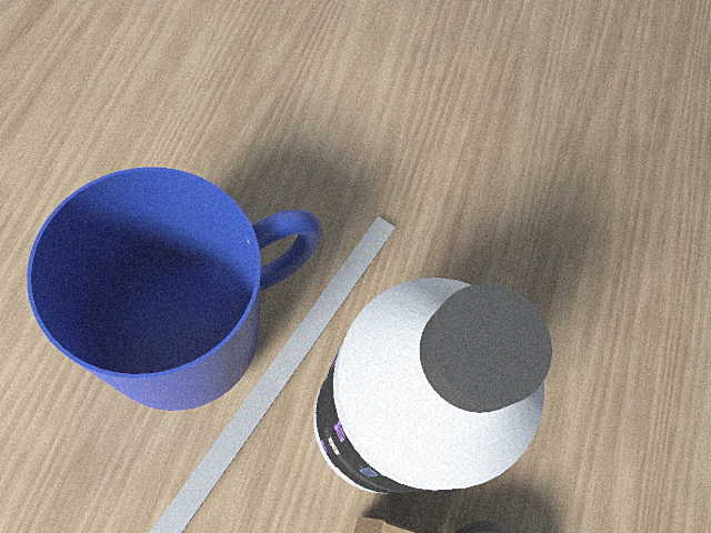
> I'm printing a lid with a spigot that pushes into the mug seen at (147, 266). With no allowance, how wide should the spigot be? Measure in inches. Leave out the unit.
3
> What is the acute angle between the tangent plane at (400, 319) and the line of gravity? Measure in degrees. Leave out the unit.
33
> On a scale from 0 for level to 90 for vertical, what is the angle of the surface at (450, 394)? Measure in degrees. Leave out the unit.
89
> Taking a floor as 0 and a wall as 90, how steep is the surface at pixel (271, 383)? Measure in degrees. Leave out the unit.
0
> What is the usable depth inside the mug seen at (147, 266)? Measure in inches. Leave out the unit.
3
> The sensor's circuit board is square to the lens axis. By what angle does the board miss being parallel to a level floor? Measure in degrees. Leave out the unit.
22
